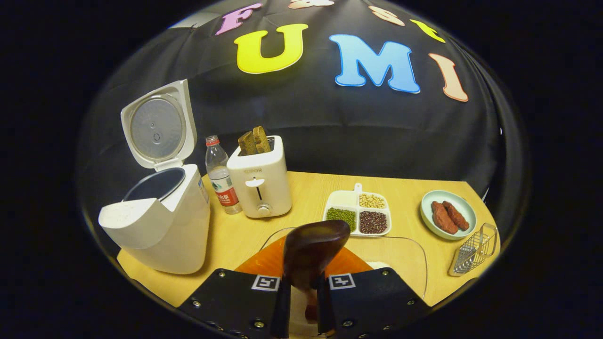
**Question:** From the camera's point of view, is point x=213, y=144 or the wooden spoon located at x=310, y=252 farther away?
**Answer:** Point x=213, y=144 is further away.

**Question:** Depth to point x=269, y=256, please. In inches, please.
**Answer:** I'd say 3.7 inches.

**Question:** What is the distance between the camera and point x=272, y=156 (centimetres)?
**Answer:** Looks like 30.3 centimetres.

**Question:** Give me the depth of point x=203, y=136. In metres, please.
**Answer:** 0.610 metres from the camera.

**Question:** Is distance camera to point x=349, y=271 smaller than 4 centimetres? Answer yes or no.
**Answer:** No.

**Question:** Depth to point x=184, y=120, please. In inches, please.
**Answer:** Approximately 10.6 inches.

